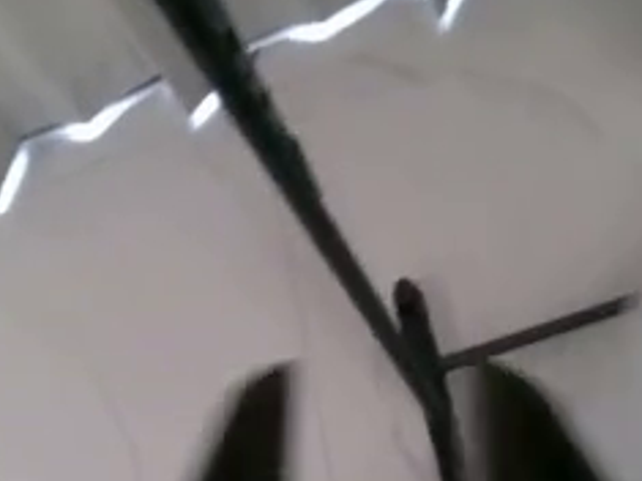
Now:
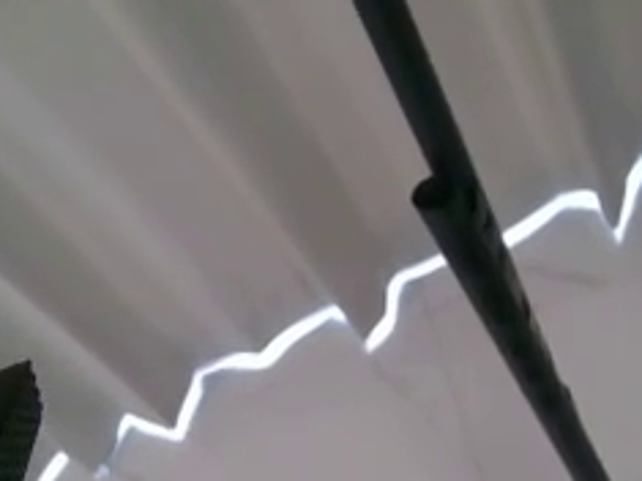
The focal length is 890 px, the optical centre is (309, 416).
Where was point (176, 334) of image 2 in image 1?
[2, 100]
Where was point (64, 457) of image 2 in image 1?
out of view
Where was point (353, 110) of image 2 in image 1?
out of view
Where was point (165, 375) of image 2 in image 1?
out of view
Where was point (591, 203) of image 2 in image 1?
out of view
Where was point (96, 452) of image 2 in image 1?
out of view
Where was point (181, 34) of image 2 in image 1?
out of view
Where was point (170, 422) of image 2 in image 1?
out of view
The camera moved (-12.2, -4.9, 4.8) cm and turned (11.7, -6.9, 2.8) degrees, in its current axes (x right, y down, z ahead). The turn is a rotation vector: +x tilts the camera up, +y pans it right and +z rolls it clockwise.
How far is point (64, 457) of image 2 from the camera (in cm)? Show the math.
In image 1: out of view, so can't triangulate
Depth by eye ≈ 167.2 cm
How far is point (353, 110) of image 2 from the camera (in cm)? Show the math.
In image 1: out of view, so can't triangulate
Depth by eye ≈ 126.3 cm
